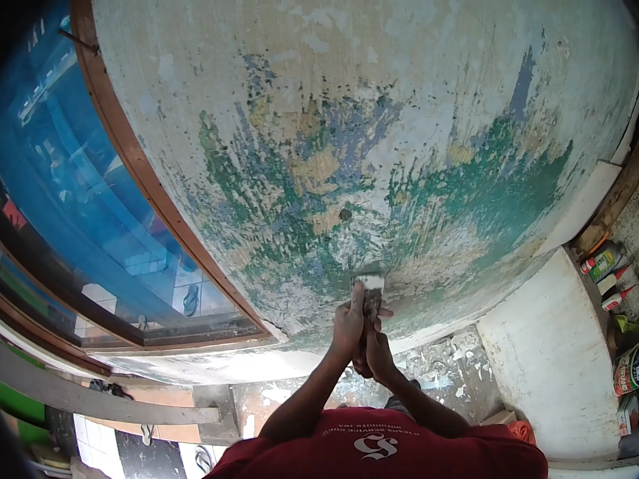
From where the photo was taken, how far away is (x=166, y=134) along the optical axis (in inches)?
6.62

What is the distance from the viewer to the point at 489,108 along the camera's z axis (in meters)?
0.195

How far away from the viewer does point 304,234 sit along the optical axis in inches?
12.29

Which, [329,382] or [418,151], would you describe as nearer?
[418,151]

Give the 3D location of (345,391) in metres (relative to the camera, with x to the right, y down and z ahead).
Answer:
(0.139, 0.888, 1.233)

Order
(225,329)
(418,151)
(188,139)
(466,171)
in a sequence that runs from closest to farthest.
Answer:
(188,139) → (418,151) → (466,171) → (225,329)

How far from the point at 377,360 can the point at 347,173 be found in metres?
0.314

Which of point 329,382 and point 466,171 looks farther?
point 329,382

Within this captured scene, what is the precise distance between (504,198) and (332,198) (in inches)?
11.76

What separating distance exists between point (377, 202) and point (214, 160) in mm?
190

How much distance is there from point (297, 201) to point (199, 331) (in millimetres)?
595

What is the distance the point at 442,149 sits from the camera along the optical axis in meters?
0.238

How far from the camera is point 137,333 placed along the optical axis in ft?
2.008

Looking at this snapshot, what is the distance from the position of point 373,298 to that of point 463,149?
28.2cm

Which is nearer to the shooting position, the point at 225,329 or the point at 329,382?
the point at 329,382

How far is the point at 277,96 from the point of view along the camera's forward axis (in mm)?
171

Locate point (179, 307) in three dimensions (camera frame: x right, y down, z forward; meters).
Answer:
(-1.153, 0.538, 1.724)

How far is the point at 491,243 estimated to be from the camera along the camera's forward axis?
0.436 metres

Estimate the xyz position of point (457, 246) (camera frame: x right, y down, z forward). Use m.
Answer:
(0.261, 0.011, 0.413)

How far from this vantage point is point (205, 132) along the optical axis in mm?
180

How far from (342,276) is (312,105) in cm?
29.6

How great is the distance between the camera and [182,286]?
6.149 ft

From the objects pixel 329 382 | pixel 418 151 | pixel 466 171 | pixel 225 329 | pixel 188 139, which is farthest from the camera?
pixel 225 329
